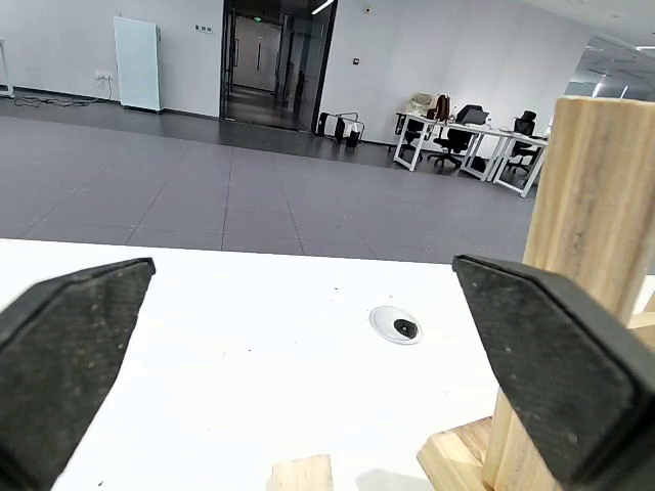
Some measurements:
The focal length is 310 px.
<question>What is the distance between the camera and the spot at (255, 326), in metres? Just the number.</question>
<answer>0.297</answer>
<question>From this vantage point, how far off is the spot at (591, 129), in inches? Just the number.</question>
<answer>4.2</answer>
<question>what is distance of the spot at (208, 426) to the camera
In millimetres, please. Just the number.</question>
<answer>209</answer>
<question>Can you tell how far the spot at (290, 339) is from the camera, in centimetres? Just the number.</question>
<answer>29.0</answer>
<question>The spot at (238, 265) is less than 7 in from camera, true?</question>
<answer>no</answer>
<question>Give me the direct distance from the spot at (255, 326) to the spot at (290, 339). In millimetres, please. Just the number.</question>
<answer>36</answer>
